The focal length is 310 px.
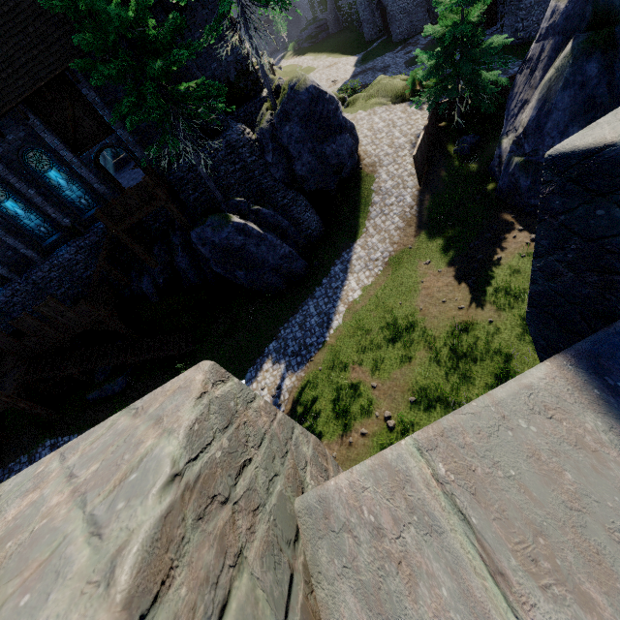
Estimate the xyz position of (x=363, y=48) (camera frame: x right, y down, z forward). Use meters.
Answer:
(7.78, -37.79, 44.88)

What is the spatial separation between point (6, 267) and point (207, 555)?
25.4 meters

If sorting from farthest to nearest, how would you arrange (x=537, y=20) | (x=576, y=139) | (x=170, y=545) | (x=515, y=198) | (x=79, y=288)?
(x=537, y=20), (x=79, y=288), (x=515, y=198), (x=576, y=139), (x=170, y=545)

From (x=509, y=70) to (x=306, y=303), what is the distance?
2407 centimetres

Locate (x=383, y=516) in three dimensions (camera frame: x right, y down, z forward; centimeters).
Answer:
(27, 77, 116)

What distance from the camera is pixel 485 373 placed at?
11.8m

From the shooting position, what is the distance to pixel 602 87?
11906 mm

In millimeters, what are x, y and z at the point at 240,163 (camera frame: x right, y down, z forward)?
(-4148, -8788, 18562)

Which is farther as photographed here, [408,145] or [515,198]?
[408,145]

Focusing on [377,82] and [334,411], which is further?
[377,82]

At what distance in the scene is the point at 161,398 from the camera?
4.10ft

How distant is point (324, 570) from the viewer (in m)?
1.14

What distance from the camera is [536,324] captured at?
1970mm

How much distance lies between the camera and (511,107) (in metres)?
16.6

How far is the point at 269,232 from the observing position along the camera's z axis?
18.7m

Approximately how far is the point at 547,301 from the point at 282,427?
1.64m

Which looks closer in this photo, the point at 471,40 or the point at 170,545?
the point at 170,545

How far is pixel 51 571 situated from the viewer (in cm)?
70

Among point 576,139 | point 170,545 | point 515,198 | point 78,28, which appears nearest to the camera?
point 170,545

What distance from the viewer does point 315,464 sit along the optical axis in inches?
72.5

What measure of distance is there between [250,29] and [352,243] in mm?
11584

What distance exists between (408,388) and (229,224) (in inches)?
463

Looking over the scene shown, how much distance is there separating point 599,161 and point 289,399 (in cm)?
1482
